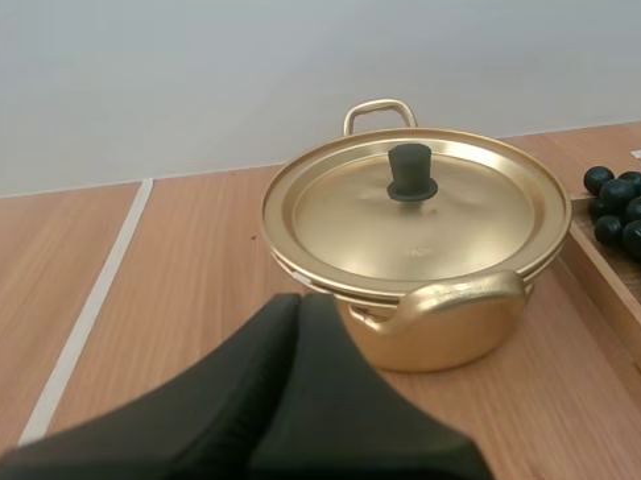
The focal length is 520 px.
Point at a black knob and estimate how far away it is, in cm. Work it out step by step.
Position in the image: (412, 172)
Edge pixels: (412, 143), (412, 202)
Apparent size = 202 − 143 = 59 px
Real size ≈ 3.2 cm
Depth = focal length × real size / apparent size = 520 × 3.2 / 59 = 28.2 cm
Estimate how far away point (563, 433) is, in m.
0.24
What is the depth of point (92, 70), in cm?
43.1
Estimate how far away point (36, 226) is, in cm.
43.5
